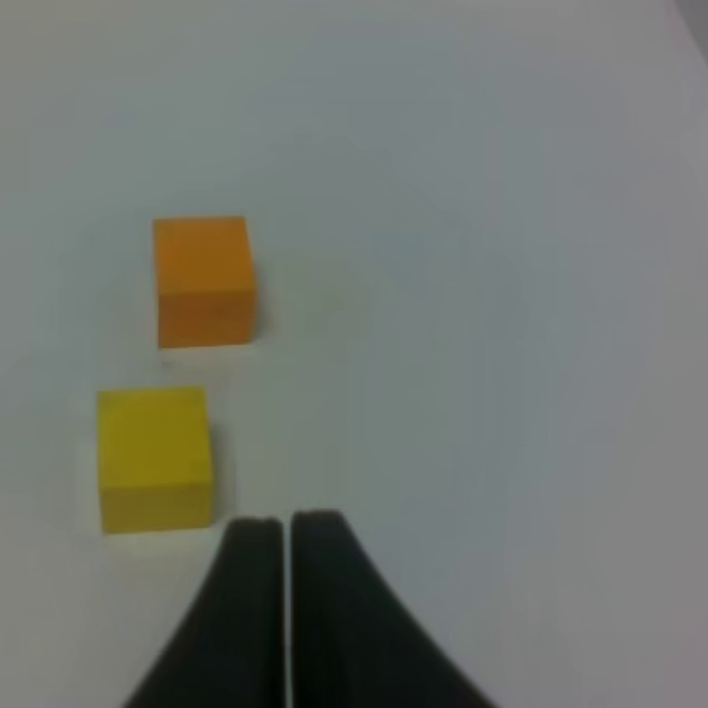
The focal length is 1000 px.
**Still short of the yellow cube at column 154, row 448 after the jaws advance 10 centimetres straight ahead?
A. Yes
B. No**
A. Yes

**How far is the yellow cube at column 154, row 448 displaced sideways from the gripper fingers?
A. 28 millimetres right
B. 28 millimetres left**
B. 28 millimetres left

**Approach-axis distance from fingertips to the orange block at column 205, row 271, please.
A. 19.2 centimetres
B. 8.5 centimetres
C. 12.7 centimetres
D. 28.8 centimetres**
D. 28.8 centimetres

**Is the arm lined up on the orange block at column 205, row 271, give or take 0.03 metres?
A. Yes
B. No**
B. No

